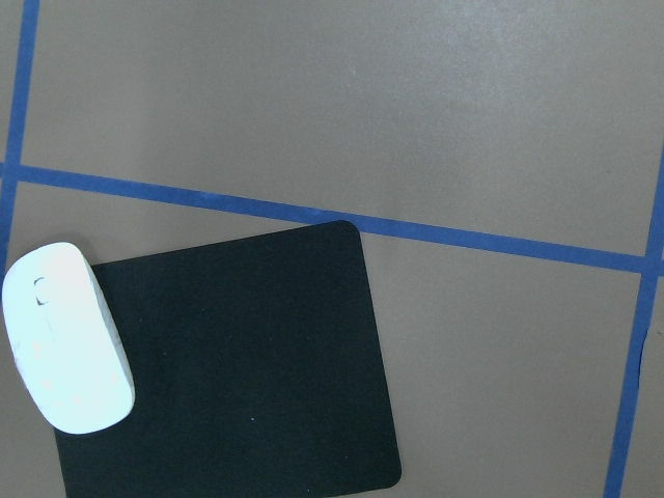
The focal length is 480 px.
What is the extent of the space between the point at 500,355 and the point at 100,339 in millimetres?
236

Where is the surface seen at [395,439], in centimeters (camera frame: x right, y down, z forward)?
(3.8, 11.6, 28.9)

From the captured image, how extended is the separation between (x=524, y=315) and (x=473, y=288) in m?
0.03

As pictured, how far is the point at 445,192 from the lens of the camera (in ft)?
0.94

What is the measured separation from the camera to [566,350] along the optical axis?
28.5cm

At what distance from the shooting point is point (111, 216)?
29.6cm

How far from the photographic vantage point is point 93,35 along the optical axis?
0.29m

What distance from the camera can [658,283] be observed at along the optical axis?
0.927ft

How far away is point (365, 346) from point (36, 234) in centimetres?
21.7

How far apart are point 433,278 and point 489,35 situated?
0.487 ft

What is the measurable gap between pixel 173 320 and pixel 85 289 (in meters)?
0.05

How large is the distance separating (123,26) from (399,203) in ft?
0.66

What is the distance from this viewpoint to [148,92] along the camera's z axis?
0.961ft

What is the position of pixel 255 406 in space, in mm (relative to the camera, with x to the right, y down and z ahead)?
(-47, 97, 292)

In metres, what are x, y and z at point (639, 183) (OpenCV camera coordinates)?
(0.182, -0.038, 0.282)

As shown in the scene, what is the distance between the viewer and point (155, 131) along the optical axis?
0.29 m

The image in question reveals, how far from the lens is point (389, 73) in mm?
287

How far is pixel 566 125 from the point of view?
283mm
